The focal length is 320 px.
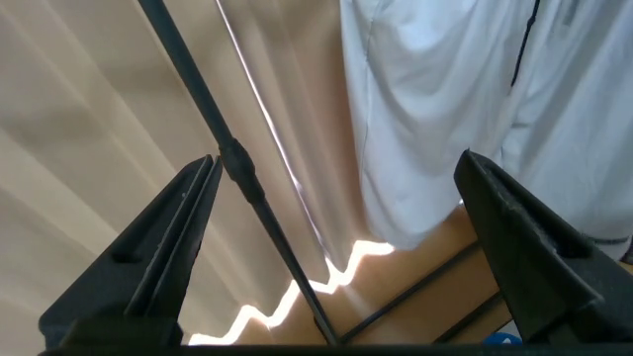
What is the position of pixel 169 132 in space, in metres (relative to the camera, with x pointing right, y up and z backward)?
(-0.256, 0.078, -0.571)

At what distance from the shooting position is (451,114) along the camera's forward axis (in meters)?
0.445

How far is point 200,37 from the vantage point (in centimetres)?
47.4

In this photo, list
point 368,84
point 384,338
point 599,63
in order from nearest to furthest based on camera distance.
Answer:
point 599,63 < point 368,84 < point 384,338

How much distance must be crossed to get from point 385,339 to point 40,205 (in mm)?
877

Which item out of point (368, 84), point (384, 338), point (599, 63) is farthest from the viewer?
point (384, 338)

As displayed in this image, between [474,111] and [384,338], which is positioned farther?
[384,338]

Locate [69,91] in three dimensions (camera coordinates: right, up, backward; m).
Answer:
(-0.342, 0.119, -0.449)

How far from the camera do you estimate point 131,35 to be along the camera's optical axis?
0.468 metres

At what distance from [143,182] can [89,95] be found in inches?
6.80

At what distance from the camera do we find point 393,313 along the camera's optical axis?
0.957 meters

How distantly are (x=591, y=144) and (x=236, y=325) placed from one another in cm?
98.7

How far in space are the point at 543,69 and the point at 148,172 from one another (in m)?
0.604

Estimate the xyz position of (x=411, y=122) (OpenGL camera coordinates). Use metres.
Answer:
(0.147, 0.080, -0.479)

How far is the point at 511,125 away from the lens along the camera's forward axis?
0.422m

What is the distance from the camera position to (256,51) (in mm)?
527

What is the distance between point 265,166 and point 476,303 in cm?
73.3

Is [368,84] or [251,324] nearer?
[368,84]

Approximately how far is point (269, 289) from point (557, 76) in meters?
0.879

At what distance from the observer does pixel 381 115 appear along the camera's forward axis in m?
0.488

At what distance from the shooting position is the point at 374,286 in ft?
3.366

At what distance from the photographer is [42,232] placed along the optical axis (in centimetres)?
55.1

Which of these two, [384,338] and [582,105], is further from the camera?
[384,338]
